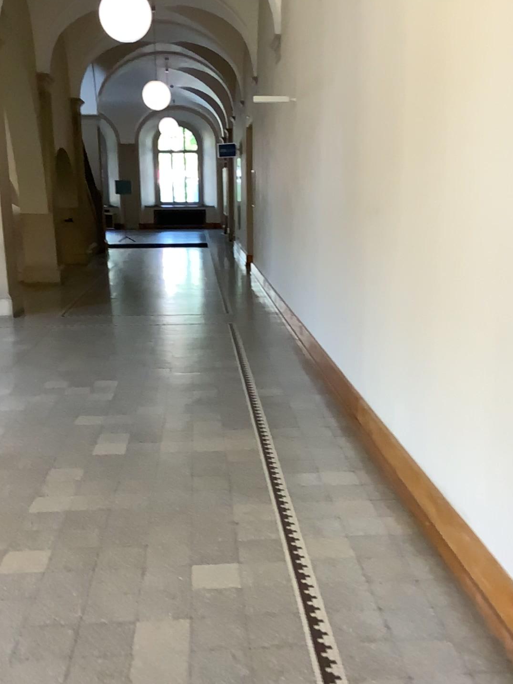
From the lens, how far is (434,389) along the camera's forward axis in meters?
3.41

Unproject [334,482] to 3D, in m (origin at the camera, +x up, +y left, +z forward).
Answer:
(-0.75, -0.42, 4.03)

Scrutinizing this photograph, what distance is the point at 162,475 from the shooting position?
4126 millimetres

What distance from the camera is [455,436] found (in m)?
3.12

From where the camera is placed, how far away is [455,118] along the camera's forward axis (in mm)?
3085

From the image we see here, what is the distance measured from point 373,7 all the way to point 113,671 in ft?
12.3

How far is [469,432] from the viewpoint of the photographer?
9.70 ft

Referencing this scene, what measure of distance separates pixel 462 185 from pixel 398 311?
1098 mm

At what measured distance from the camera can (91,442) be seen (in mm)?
4621

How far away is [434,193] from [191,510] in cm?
187

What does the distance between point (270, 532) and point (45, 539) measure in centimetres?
101

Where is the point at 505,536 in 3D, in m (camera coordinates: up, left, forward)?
(-0.68, -0.87, 2.62)

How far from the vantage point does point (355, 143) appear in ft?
16.2

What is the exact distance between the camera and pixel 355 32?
16.1ft

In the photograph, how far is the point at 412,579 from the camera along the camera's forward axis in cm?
301

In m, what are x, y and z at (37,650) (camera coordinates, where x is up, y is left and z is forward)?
(-1.05, 0.74, 2.54)

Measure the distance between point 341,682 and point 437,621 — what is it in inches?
20.2

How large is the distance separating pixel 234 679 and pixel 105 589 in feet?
2.49
